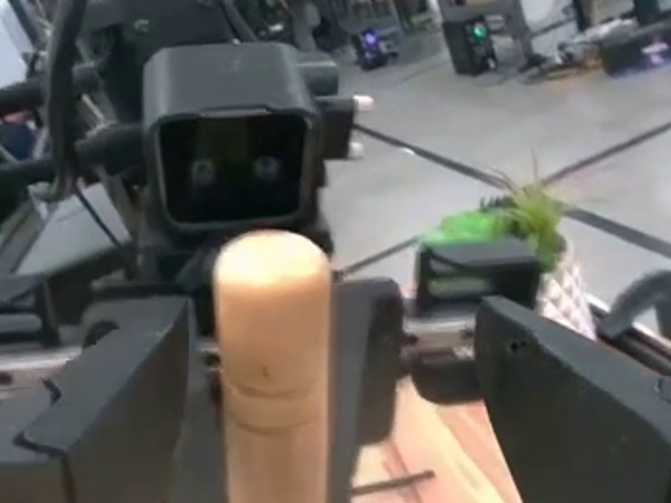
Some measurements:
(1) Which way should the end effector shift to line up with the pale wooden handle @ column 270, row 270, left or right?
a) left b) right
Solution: a) left
